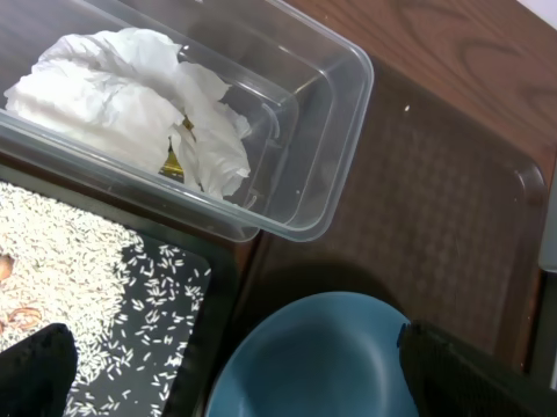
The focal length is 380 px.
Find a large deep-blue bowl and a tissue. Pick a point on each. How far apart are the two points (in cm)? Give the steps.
Large deep-blue bowl: at (313, 366), depth ≈ 31.8 cm
Tissue: at (109, 90), depth ≈ 22.1 cm
Difference across the image ≈ 24.7 cm
Depth difference = 31.8 - 22.1 = 9.7 cm
Straight-line distance = sqrt(difference across the image^2 + depth difference^2) = sqrt(24.7^2 + 9.7^2) = 26.5 cm
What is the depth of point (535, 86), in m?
0.448
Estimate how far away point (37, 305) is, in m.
0.258
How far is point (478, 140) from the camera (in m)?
0.407
